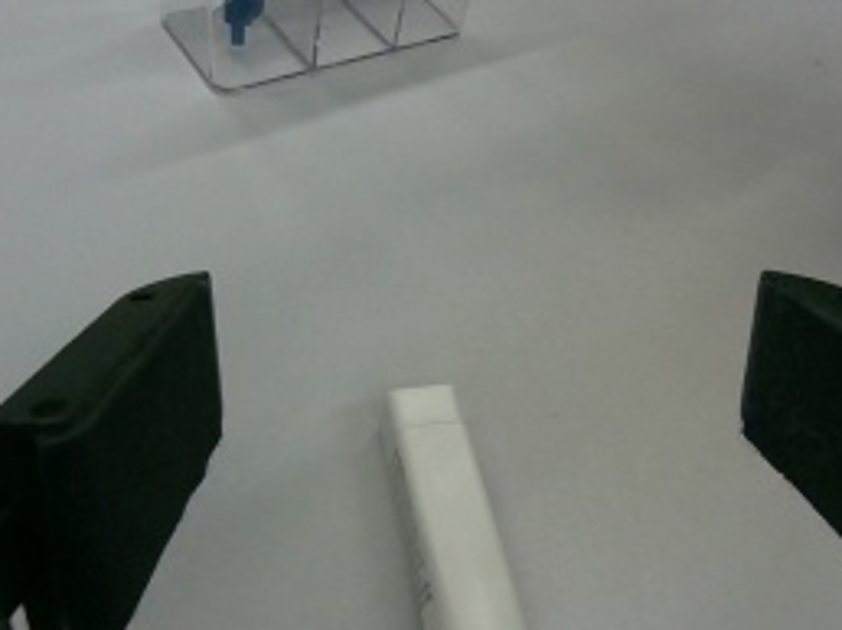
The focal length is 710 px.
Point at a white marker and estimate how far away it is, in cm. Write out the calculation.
Location: (455, 520)
Endpoints: (409, 535), (490, 512)
Span in the image = √((490 - 409)² + (535 - 512)²) = 84 px
True span ≈ 2.0 cm
Distance from the camera = focal length × true span / span in the image = 710 × 2.0 / 84 = 16.9 cm
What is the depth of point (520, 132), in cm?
30.3
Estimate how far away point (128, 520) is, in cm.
7.2
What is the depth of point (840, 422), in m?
0.081
